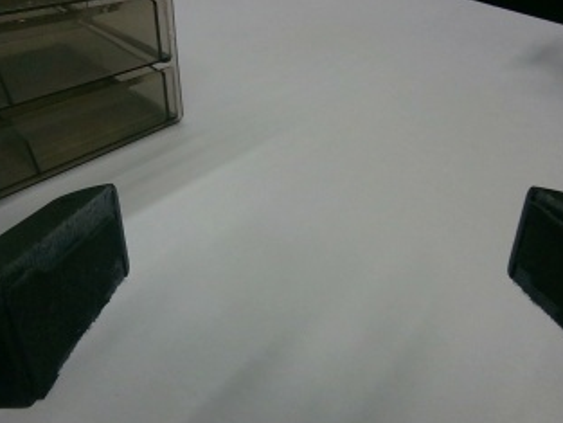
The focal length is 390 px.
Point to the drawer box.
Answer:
(24, 96)

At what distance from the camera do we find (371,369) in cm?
13.2

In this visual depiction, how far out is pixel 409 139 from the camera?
0.797 feet

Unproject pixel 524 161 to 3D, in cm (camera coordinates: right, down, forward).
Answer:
(15.1, -3.1, 23.8)

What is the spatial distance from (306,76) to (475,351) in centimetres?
22.3

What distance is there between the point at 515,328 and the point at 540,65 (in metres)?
0.319

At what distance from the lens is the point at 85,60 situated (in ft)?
0.561

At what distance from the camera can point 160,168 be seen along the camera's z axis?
20.0 centimetres

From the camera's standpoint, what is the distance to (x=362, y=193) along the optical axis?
201mm

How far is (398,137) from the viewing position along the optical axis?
0.797ft

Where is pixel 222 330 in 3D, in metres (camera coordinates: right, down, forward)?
(-0.021, 0.042, 0.139)

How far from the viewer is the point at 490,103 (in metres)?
0.292

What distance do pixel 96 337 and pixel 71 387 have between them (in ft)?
0.056

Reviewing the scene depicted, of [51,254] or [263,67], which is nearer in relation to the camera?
[51,254]

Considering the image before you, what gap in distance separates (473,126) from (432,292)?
0.154 m

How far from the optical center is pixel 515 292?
0.162 meters

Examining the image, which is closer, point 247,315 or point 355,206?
point 247,315

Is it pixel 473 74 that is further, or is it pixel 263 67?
pixel 473 74
